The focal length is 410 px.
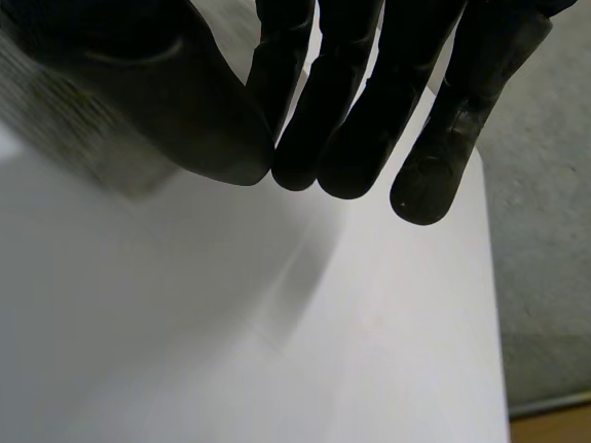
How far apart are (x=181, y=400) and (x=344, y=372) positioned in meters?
0.075

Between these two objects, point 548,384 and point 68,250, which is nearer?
point 68,250

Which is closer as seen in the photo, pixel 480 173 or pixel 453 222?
pixel 453 222

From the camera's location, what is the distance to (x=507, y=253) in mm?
687

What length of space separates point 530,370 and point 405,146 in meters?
0.686

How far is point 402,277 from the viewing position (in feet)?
0.771

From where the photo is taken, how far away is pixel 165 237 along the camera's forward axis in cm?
14.3

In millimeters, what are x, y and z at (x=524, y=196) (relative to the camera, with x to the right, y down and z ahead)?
(357, -38, 628)

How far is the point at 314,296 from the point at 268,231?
0.035 m

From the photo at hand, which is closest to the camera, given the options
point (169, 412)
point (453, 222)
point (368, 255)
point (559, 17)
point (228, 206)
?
point (169, 412)

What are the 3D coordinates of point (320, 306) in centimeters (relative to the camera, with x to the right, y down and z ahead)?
(1.1, 3.8, 17.8)

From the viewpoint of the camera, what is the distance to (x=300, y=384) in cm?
15.2

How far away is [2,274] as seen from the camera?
10.5 centimetres

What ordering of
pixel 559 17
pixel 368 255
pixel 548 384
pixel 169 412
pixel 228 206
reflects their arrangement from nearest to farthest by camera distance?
pixel 169 412, pixel 228 206, pixel 368 255, pixel 559 17, pixel 548 384

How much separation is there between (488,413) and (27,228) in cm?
25.5

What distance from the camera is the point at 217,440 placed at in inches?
4.79

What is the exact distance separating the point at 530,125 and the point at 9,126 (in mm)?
628

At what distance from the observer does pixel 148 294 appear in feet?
0.423

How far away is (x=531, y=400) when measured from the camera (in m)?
0.840

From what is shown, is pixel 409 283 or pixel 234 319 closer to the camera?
pixel 234 319

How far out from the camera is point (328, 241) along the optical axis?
8.03 inches

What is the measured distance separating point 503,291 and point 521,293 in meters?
0.030

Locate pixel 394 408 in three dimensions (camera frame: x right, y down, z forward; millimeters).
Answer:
(45, 85, 182)
